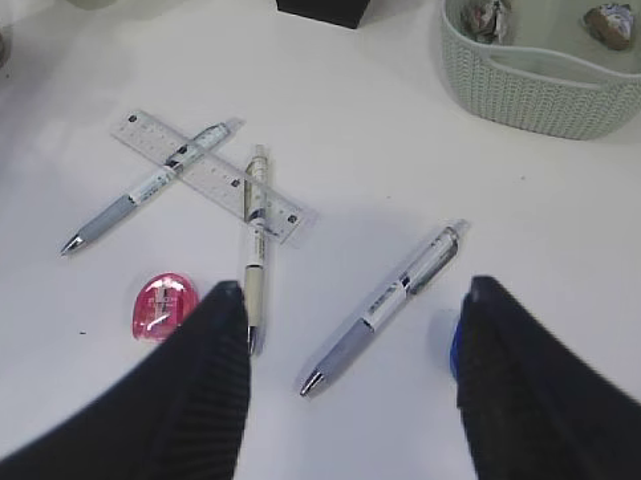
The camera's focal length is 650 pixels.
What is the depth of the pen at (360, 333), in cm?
41.0
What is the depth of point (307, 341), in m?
0.400
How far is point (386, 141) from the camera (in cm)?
47.3
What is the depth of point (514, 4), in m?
0.530
